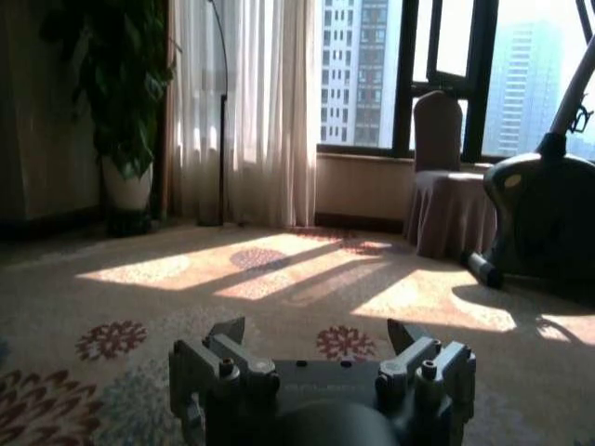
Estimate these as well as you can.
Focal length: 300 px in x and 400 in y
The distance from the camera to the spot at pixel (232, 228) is 242.7 cm.
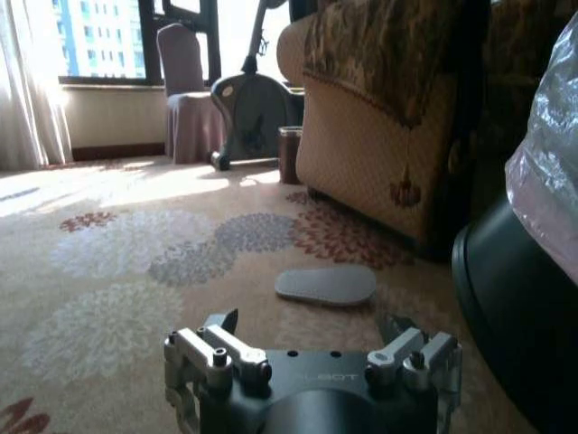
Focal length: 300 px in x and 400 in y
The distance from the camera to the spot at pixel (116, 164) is 241.7 cm.
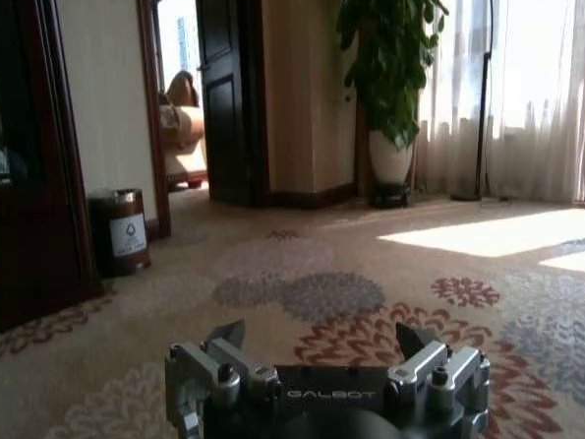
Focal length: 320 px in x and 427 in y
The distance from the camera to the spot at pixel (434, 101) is 260.5 cm.
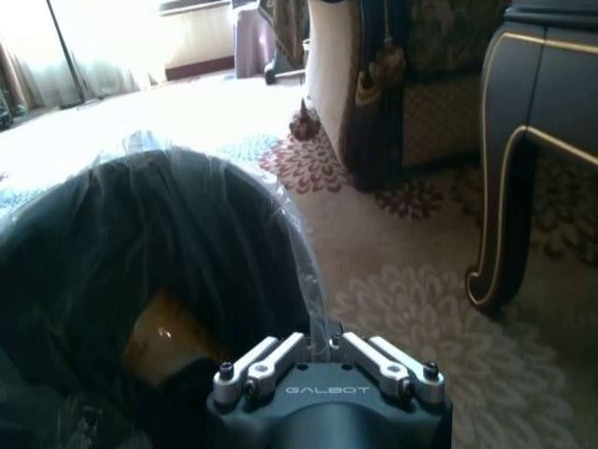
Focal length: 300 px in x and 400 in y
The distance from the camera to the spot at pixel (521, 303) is 66.2 cm.
